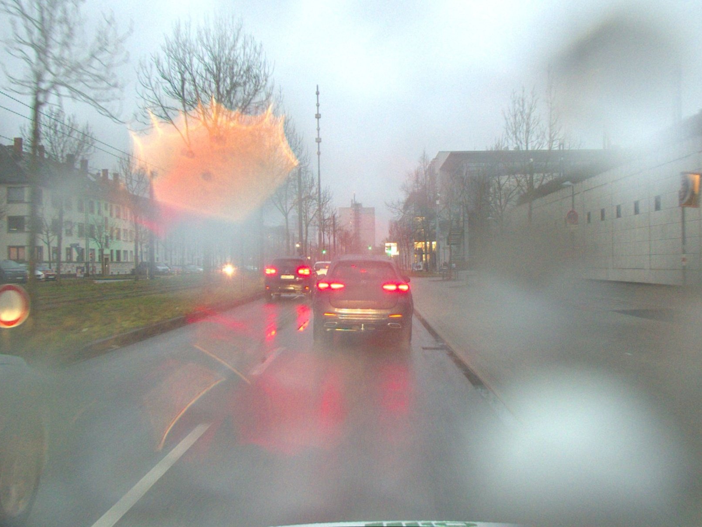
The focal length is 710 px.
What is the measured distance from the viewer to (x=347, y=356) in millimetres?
12312

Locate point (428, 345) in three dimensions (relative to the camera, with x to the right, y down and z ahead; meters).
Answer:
(1.35, 1.36, 12.29)

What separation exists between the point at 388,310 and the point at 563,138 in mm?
15521

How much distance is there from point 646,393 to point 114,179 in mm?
49975

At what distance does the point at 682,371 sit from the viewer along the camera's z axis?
8723 mm

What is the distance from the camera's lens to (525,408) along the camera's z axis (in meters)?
7.16

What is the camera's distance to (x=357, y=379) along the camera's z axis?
40.3 ft

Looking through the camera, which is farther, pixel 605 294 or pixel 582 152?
pixel 582 152

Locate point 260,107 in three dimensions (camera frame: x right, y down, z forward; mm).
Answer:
(-3155, -5177, 24818)

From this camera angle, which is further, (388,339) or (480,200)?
(480,200)

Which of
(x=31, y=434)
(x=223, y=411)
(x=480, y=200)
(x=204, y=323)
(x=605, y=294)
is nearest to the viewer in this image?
(x=31, y=434)

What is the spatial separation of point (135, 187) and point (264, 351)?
140 ft

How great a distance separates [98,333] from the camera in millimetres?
12992

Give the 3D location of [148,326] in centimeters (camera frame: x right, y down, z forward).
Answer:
(-414, 124, 1471)

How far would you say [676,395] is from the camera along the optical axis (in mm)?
7359

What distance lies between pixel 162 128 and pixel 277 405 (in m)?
19.3

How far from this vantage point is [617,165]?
35825 mm

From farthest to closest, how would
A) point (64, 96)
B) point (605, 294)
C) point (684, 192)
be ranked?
point (605, 294) > point (684, 192) > point (64, 96)

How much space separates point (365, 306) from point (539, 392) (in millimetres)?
4828

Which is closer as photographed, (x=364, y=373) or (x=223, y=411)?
(x=223, y=411)

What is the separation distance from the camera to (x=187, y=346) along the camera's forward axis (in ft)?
41.0

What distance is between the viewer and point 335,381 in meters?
12.2

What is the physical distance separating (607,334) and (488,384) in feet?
16.8
